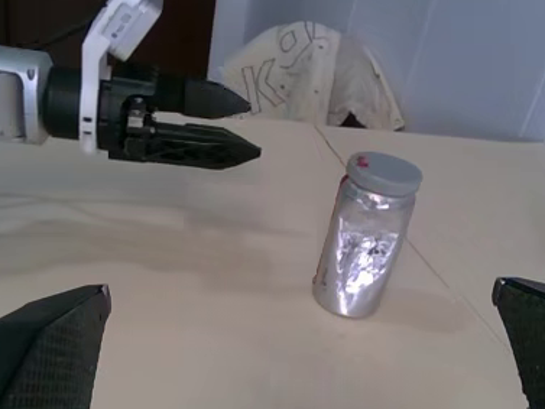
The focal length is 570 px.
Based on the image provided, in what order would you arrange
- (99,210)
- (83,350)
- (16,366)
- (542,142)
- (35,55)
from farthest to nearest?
(542,142) > (99,210) > (35,55) > (83,350) > (16,366)

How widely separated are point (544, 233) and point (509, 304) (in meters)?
0.59

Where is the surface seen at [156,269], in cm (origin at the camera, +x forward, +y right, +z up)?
(42.7, -8.7, -4.9)

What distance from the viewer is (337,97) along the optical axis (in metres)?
1.39

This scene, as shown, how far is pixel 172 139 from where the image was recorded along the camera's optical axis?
0.38 meters

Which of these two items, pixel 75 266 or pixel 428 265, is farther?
pixel 428 265

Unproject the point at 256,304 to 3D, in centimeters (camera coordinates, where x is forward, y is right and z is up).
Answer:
(41.5, -1.2, -7.3)

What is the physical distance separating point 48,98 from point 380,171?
218 millimetres

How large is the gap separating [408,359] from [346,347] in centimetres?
4.5

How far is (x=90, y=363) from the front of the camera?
9.0cm

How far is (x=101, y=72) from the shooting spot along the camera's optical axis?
35.8 cm

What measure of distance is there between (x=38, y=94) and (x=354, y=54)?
3.842 ft

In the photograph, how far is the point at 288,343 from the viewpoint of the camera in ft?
1.26

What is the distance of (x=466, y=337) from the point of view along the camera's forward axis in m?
0.43

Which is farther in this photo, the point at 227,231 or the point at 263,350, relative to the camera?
the point at 227,231

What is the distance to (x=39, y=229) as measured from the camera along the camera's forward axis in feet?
1.45

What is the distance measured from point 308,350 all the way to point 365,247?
81 mm

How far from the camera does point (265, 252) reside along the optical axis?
480 millimetres

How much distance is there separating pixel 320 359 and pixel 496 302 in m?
0.28

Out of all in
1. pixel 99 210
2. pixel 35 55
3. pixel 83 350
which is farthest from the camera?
pixel 99 210

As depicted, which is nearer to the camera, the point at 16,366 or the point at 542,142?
the point at 16,366

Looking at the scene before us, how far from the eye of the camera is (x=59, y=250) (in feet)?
1.39

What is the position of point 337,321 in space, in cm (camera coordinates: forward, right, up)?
(41.7, 4.8, -8.6)
